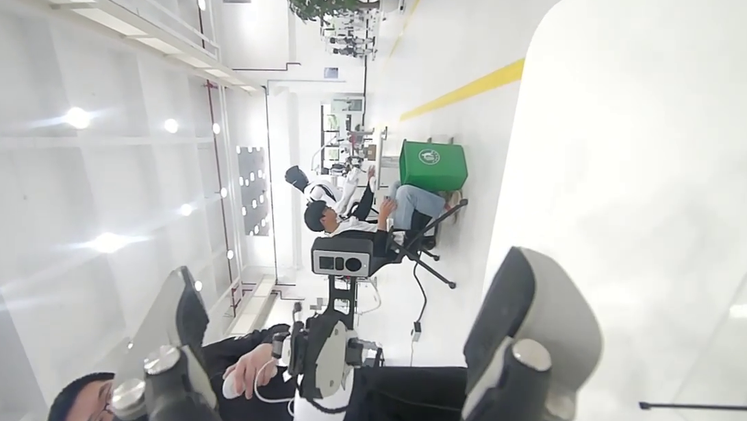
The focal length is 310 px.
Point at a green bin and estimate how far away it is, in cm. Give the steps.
Location: (430, 165)
Edges: (399, 164), (466, 170)
Size in the image = sqrt((466 - 399)**2 + (170 - 164)**2) = 67 px
Real size ~ 49.2 cm
Depth = focal length * real size / size in the image = 310 * 49.2 / 67 = 227.6 cm
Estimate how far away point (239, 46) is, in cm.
700.2
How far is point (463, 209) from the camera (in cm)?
230.8
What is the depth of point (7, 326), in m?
3.426
